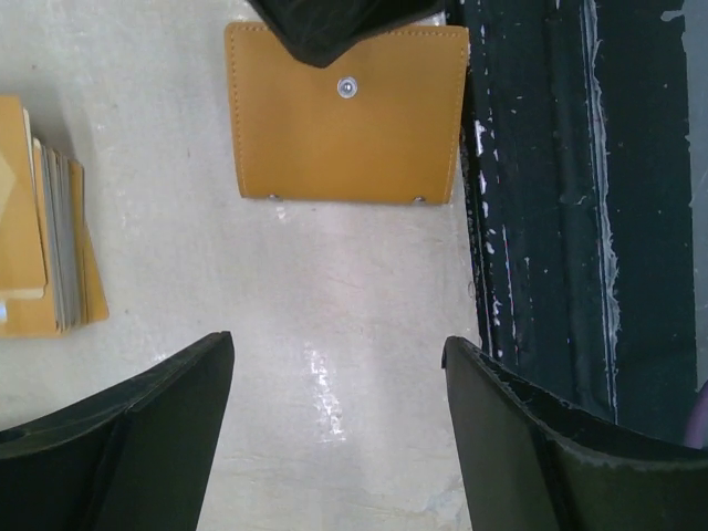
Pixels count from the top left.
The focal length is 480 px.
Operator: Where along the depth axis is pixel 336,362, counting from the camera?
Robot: Roughly 25.8 cm.
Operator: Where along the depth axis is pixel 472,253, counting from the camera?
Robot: Roughly 25.4 cm.
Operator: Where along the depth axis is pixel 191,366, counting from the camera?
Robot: Roughly 11.2 cm.
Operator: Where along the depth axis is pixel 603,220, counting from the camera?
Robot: Roughly 24.6 cm.
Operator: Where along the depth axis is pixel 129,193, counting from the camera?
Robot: Roughly 24.3 cm.
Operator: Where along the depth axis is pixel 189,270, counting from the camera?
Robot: Roughly 24.9 cm.
